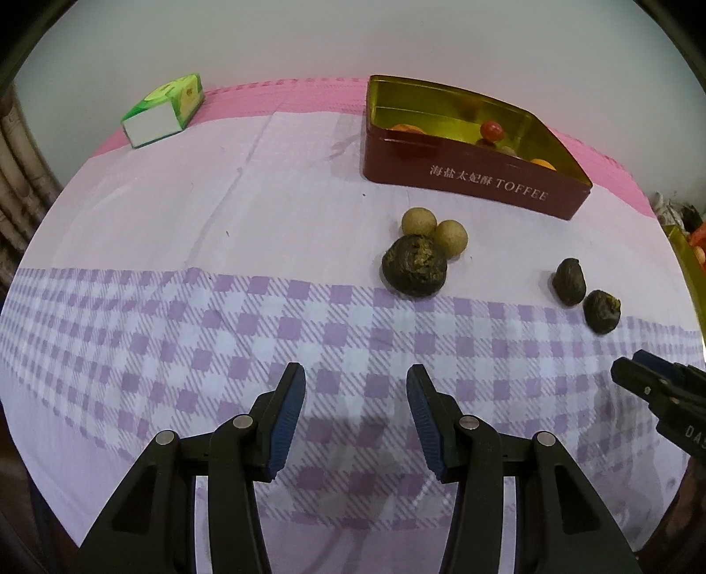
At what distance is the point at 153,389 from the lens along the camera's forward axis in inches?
4.92

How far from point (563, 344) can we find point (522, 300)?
48 millimetres

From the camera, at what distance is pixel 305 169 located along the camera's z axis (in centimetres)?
21.8

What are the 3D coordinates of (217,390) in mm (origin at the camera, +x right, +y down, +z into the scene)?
(-76, 51, 131)

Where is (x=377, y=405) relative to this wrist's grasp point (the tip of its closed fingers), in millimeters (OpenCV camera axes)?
(12, 21, 3)

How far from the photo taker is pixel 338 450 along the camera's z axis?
0.122m

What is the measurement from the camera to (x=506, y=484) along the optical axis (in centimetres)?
11.2

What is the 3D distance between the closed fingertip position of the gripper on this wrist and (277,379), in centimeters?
4.2

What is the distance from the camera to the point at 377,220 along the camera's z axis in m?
0.193

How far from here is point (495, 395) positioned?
0.137m

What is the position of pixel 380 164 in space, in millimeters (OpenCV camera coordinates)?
(21, -107, 198)

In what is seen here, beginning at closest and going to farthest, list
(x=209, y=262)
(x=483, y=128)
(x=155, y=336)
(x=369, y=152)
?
(x=155, y=336)
(x=209, y=262)
(x=369, y=152)
(x=483, y=128)

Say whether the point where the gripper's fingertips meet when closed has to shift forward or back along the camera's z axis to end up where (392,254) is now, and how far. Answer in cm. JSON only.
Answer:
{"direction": "forward", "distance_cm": 2.6}

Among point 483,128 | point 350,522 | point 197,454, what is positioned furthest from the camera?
point 483,128

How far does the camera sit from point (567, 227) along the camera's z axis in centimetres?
21.2

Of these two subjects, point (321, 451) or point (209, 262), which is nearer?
point (321, 451)

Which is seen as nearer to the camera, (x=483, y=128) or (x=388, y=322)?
(x=388, y=322)

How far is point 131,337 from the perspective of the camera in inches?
5.39

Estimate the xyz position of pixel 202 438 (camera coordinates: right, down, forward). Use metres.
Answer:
(-0.050, 0.046, 0.071)

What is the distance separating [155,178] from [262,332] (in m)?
0.237

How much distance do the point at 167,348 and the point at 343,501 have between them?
5.29 inches

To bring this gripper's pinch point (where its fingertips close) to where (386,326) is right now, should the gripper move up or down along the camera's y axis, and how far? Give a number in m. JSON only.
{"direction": "up", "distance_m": 0.019}

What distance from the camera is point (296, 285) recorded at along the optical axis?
0.164 meters

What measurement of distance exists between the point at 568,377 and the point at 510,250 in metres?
0.109

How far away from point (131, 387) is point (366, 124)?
9.94 inches

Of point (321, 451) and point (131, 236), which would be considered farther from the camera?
point (131, 236)

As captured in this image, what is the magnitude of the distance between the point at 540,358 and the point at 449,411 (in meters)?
0.112
